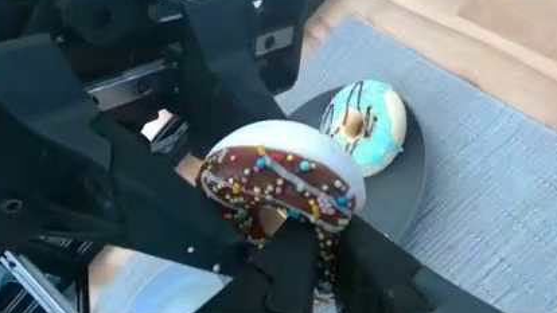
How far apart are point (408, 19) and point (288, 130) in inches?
14.98

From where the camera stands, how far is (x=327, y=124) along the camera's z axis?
1.271 feet

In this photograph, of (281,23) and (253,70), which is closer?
(253,70)

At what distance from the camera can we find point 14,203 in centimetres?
12.4

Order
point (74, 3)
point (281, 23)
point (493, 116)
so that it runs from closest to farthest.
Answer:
point (74, 3) → point (281, 23) → point (493, 116)

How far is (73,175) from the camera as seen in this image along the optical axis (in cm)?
12.4

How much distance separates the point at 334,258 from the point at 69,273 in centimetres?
64.3

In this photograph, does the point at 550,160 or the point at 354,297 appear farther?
the point at 550,160

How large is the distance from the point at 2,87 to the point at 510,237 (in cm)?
28.2

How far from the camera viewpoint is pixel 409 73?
0.396 metres

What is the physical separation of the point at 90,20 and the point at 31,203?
59 millimetres

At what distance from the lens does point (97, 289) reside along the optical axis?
61.1cm

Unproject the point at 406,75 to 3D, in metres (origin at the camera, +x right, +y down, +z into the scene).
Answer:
(0.118, -0.074, 0.397)

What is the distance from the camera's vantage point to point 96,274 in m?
0.635

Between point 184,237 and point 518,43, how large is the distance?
330mm

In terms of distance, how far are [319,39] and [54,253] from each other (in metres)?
0.477

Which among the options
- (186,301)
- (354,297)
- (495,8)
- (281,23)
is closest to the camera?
(354,297)

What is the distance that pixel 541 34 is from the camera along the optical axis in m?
0.324

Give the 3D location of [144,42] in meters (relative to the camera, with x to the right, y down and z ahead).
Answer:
(-0.047, -0.040, 0.153)

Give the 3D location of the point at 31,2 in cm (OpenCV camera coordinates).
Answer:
(-7.4, -4.6, 13.1)

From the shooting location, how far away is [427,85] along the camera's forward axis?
376 mm

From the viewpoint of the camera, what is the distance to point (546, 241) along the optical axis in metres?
0.260

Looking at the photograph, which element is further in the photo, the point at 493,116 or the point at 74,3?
the point at 493,116
